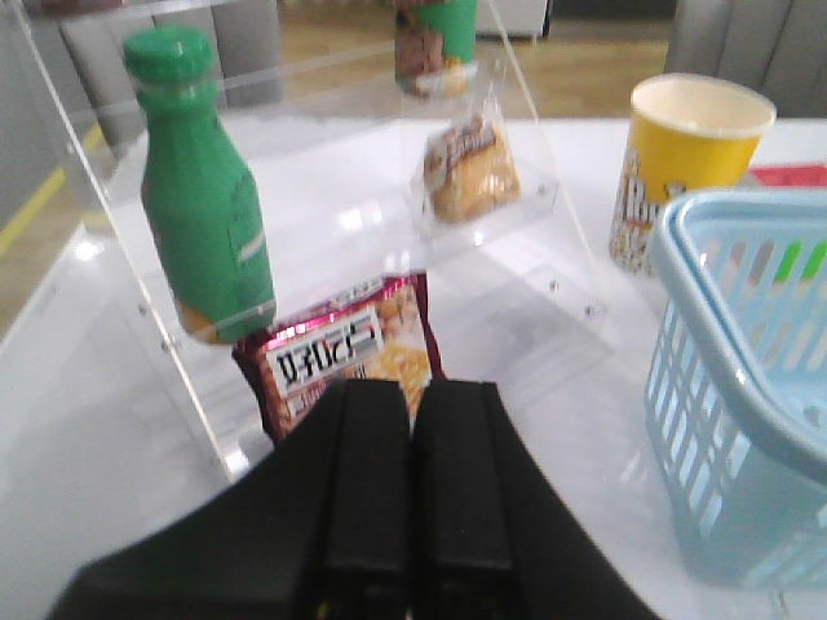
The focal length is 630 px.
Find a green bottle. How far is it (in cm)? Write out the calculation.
Position in the image: (199, 196)
Edges: (148, 29), (242, 334)
Apparent span = √((242 - 148)² + (334 - 29)²) = 319 px
True span ≈ 18.8 cm
Depth = focal length × true span / apparent span = 630 × 18.8 / 319 = 37.1 cm
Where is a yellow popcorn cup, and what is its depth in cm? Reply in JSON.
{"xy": [681, 128], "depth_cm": 52.5}
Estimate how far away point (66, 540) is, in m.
0.430
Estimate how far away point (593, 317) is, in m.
0.602
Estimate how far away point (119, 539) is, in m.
0.431
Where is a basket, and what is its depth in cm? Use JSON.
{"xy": [737, 386], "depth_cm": 30.2}
